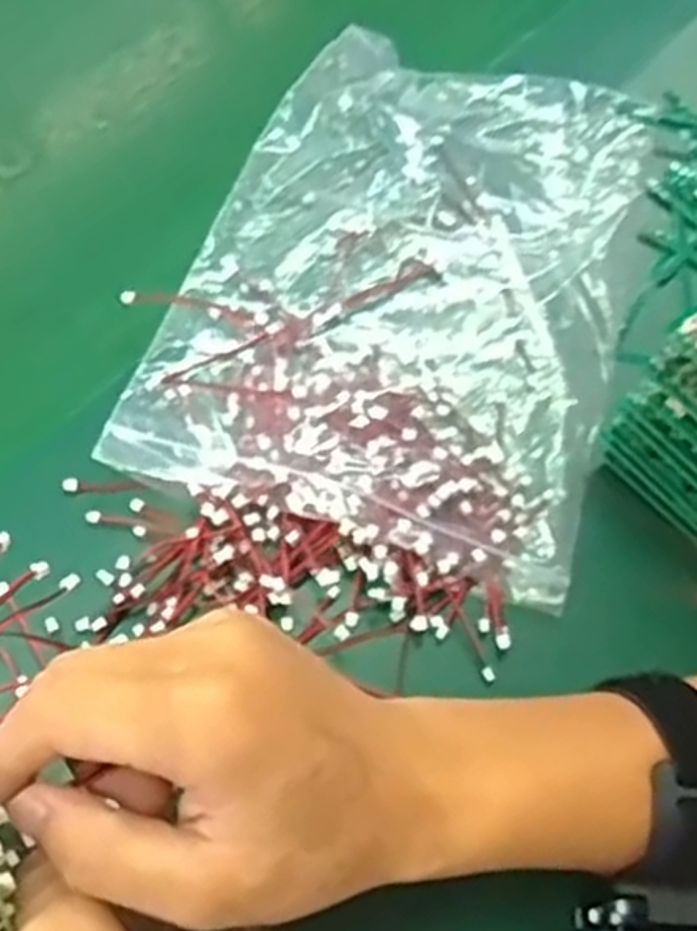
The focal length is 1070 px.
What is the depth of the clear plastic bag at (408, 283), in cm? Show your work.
Endpoints: (516, 74), (363, 536)
True size ≈ 19.5 cm
Apparent size = √((516 - 363)² + (536 - 74)²) = 487 px
Distance from the camera = focal length · true size / apparent size = 1070 · 19.5 / 487 = 42.8 cm
